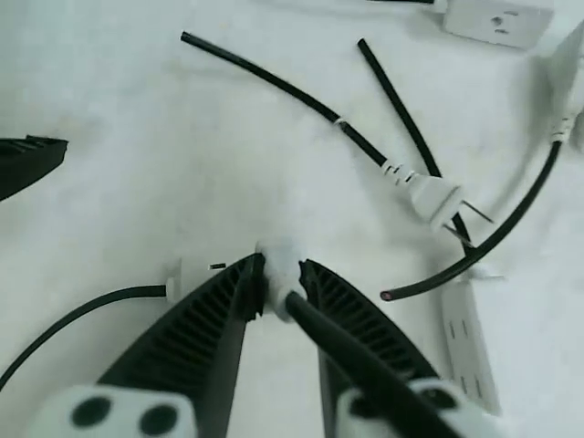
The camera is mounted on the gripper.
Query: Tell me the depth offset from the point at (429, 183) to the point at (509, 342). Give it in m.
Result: -0.027
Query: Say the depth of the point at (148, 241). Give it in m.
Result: 0.208
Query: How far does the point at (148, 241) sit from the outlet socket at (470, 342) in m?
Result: 0.153
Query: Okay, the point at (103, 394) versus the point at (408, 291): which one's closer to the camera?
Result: point at (103, 394)
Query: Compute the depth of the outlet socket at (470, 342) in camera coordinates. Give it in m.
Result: 0.165
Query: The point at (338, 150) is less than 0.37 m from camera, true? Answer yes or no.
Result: yes
